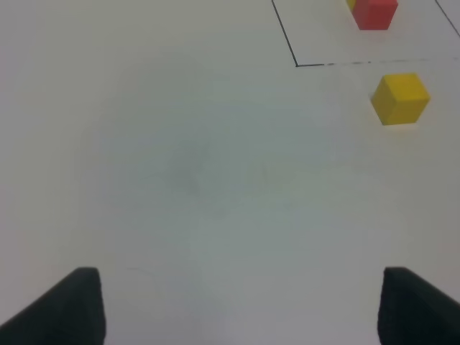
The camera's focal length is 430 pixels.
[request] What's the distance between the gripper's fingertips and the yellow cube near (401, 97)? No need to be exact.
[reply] About 39cm
